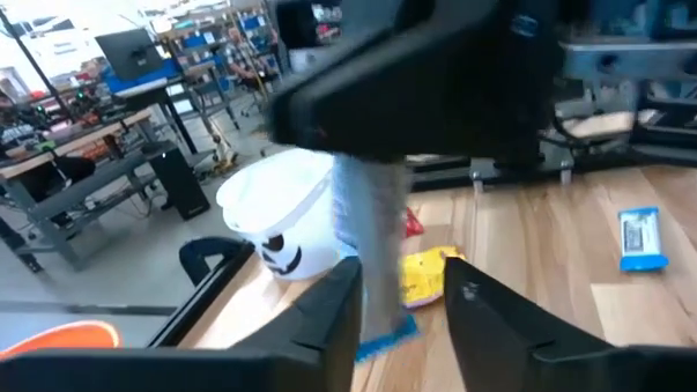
To point the jaws dead-on at the slim blue-and-white bar seen at 373,231, how much should they move horizontally and vertically in the tool frame? -> left by 1.0 cm, then up by 1.2 cm
